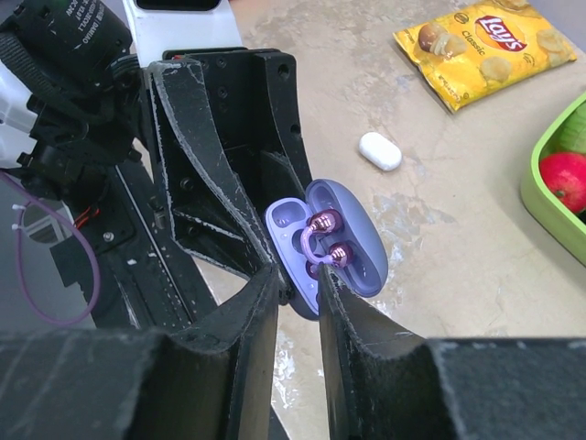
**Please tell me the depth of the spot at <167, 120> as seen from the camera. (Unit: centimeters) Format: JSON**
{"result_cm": 16.9}

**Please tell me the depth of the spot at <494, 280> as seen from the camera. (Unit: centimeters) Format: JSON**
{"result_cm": 47.2}

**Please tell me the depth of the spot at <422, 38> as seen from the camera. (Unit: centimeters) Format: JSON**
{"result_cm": 57.3}

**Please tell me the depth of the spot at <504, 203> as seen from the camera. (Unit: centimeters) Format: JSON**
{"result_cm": 50.5}

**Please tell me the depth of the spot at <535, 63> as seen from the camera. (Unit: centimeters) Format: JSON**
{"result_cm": 55.3}

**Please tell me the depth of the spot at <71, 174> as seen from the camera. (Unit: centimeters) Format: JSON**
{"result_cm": 43.6}

